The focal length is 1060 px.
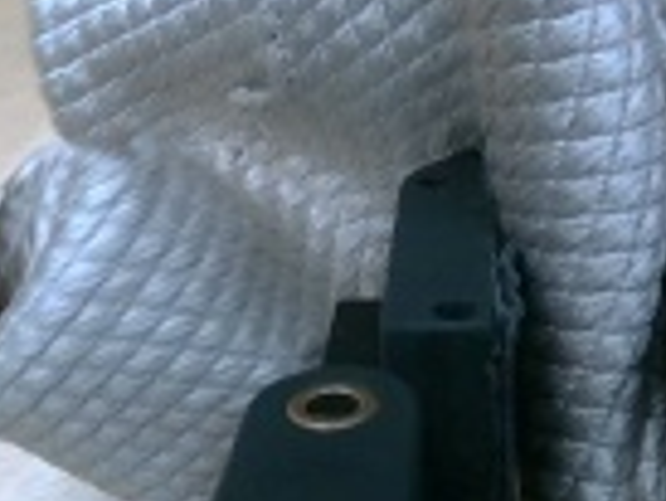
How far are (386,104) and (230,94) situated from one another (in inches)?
0.50

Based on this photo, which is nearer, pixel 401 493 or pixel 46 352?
pixel 401 493

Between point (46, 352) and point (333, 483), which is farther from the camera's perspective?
point (46, 352)

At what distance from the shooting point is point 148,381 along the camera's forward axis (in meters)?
0.094

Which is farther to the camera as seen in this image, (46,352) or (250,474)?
(46,352)

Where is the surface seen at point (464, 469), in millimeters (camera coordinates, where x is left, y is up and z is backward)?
(-9, -14, -69)

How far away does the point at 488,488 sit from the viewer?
6.9 centimetres

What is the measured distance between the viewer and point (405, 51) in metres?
0.080

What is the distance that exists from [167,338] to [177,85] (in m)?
0.021

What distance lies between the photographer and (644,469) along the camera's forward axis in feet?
0.255

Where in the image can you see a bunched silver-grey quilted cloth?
[493, 148]

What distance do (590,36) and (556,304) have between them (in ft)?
0.066

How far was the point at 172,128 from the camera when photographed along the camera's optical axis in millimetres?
90

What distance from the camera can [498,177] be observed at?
0.262 feet

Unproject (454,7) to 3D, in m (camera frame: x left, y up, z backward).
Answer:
(-0.009, 0.018, -0.077)

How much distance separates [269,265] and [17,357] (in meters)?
0.022

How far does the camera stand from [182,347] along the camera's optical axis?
9.3 centimetres

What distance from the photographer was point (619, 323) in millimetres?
76
